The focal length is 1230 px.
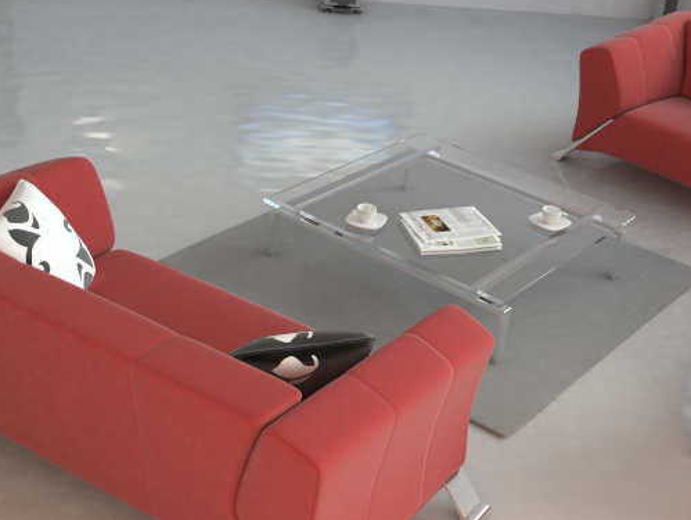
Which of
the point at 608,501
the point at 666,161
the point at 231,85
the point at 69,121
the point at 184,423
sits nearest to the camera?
the point at 184,423

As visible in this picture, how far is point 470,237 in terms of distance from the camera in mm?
4833

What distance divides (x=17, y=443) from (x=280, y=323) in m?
0.86

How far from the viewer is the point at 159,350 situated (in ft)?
10.6

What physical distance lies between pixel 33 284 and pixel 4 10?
4801 millimetres

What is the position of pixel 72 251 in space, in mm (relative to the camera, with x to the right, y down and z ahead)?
(-870, -30, 4020)

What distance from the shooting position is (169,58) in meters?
7.28

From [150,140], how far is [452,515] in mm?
3011

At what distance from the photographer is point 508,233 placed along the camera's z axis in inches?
195

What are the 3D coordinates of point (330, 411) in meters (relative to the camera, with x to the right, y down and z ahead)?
(-0.04, 0.37, 3.07)

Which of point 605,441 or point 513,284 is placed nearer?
point 605,441

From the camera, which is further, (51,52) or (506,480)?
(51,52)

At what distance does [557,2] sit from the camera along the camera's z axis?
8.85m

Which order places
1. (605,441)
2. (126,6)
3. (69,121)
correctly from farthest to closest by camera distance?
(126,6) → (69,121) → (605,441)

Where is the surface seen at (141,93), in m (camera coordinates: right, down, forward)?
(-1.11, -0.91, 6.75)

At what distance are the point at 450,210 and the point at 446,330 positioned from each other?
1581mm

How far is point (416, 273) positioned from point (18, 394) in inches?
66.3

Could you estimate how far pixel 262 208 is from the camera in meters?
5.63

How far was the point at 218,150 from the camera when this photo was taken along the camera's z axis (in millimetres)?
6166

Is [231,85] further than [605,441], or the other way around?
[231,85]

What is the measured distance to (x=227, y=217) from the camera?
553 centimetres

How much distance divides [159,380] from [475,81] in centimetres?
469

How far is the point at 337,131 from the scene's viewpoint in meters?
6.53
